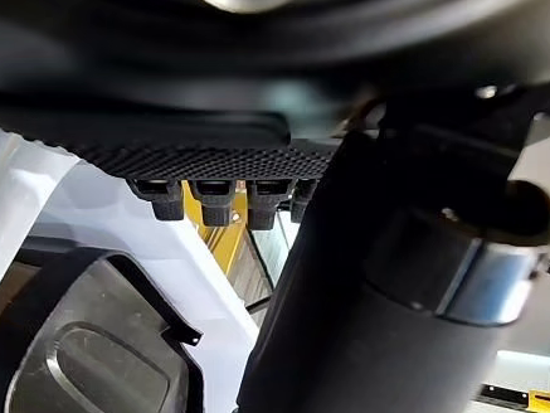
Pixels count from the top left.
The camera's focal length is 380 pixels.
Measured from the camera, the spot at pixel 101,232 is 28.3 cm away.
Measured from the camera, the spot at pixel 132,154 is 7.9 cm away.
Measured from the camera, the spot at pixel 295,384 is 7.3 cm away.
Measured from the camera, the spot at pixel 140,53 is 5.3 cm away.
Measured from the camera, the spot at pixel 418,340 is 6.3 cm away.
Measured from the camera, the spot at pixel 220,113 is 6.0 cm away.
